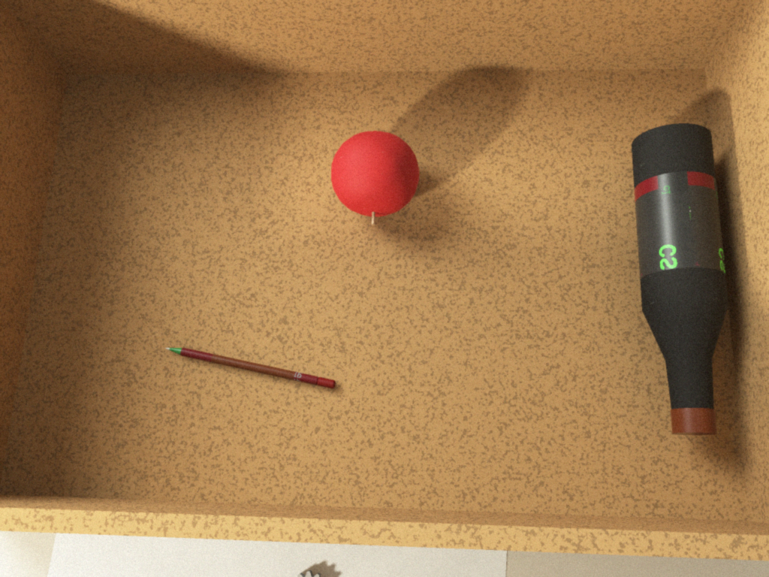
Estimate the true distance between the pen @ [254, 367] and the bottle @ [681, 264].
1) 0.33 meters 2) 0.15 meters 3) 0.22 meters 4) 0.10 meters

1

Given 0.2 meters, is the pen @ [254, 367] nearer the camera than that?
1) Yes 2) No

2

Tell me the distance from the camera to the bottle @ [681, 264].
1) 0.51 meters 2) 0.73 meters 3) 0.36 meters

1

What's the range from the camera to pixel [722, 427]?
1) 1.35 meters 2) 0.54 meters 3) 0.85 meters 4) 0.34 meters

2

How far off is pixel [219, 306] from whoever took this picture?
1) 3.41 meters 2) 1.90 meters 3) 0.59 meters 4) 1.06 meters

3

